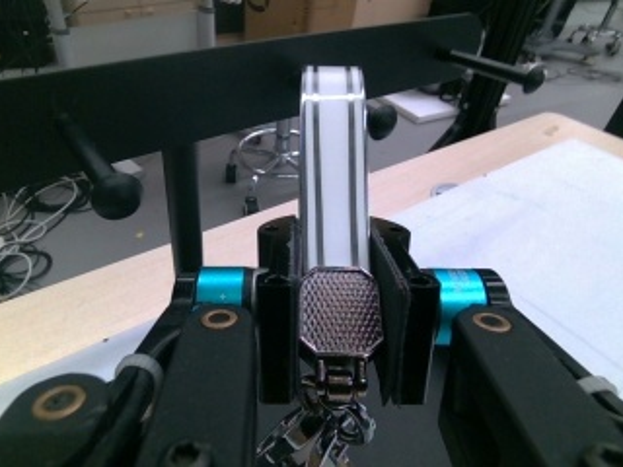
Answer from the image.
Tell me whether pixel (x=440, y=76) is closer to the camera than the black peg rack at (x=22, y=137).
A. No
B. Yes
A.
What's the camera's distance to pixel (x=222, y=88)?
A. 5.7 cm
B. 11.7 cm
B.
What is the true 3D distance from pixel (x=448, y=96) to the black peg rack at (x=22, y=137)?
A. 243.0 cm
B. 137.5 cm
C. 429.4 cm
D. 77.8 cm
A.
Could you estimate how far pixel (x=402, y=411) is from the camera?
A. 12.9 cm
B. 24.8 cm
B.
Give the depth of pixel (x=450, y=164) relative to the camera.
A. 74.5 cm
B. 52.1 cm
B.
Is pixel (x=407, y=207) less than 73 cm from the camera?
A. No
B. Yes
B.
